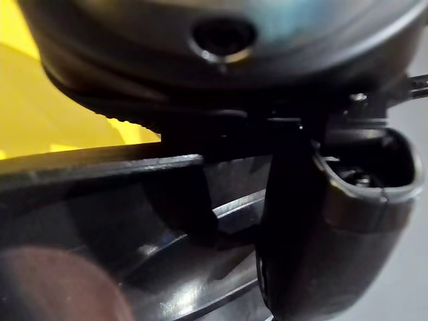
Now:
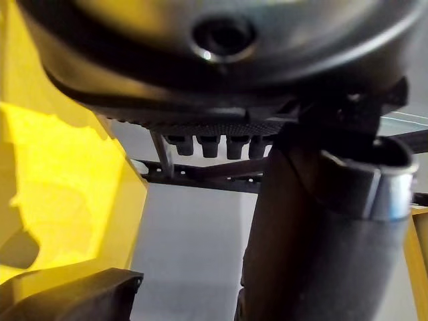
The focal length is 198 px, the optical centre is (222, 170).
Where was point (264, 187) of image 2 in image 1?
on the gripper
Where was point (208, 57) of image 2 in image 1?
moved
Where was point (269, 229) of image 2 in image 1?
on the gripper
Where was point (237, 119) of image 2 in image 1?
on the gripper
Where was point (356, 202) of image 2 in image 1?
on the gripper
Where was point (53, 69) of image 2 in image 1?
on the gripper
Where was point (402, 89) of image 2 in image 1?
on the gripper
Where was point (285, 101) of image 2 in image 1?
on the gripper
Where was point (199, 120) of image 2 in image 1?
on the gripper
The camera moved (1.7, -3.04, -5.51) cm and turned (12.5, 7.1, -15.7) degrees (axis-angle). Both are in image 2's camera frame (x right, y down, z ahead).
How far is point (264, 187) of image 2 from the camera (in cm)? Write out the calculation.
In image 1: it moves with the camera, so can't triangulate
Estimated depth ≈ 6.7 cm
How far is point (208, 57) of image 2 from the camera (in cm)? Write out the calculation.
In image 1: it moved, so can't triangulate
Estimated depth ≈ 4.4 cm
